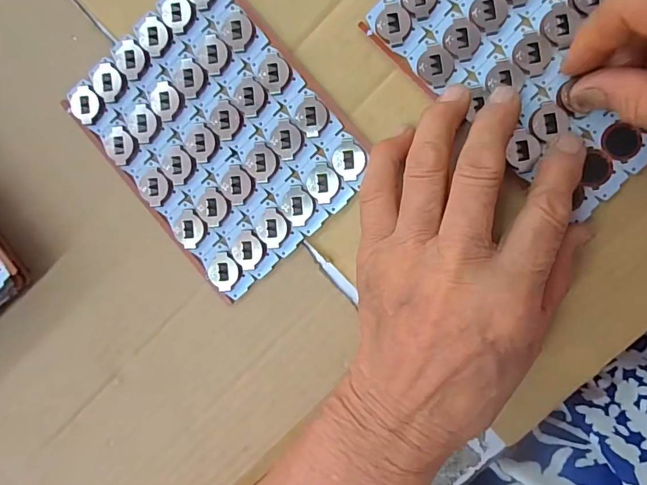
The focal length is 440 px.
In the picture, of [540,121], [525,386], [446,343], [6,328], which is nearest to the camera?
[446,343]

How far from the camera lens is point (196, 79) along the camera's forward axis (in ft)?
0.785

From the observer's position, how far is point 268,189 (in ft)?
0.782

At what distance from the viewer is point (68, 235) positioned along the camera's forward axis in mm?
276

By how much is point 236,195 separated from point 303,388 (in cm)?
11.2

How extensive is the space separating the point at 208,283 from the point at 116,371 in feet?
0.256

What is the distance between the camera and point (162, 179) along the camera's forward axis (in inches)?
9.77

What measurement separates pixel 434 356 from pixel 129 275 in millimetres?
180

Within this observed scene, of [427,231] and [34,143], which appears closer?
[427,231]

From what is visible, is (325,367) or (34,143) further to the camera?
(34,143)

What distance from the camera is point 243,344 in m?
0.254

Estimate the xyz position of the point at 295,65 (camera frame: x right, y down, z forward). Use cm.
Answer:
(-1.4, -9.4, 23.0)

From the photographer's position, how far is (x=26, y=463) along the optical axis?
292 millimetres

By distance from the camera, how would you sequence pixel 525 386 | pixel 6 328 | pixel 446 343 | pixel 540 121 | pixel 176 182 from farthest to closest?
pixel 6 328
pixel 176 182
pixel 525 386
pixel 540 121
pixel 446 343

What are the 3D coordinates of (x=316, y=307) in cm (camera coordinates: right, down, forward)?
(-0.3, 3.5, 24.6)

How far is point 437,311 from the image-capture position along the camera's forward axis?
17.3cm

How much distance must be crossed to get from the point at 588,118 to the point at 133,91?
24.0cm

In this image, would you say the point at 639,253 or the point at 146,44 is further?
the point at 146,44

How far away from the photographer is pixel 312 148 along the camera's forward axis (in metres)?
0.231

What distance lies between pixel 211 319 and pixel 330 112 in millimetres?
132

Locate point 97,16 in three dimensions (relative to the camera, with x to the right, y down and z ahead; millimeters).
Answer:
(-127, -129, 255)

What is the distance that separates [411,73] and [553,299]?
129mm

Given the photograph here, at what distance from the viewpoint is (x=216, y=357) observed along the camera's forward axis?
10.16 inches
